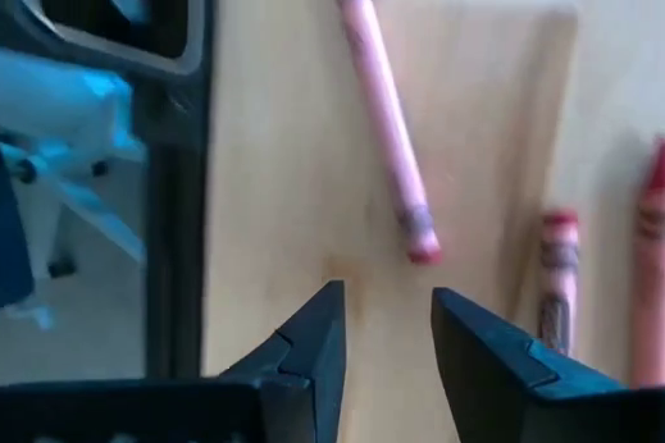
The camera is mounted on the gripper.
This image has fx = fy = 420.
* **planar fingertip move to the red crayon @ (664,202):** 6 cm right, then 3 cm up
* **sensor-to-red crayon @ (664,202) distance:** 10 cm
